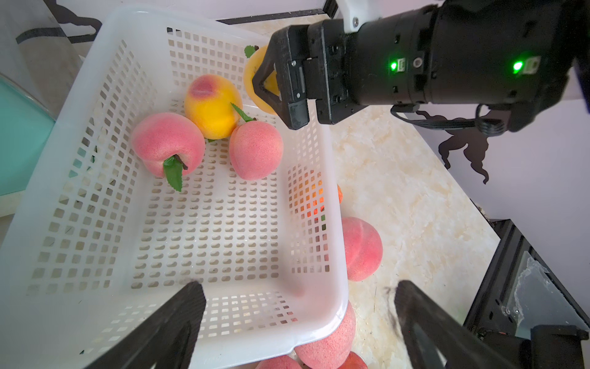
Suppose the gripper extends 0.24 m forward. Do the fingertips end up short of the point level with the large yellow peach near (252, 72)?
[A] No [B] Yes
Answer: [A]
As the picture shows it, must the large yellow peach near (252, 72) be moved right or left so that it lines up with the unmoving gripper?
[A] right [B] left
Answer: [A]
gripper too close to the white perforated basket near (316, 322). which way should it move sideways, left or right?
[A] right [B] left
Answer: [B]
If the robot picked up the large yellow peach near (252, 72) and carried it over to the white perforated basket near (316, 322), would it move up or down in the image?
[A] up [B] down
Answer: [B]
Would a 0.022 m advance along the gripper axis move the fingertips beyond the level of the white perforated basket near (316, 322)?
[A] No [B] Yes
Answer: [A]
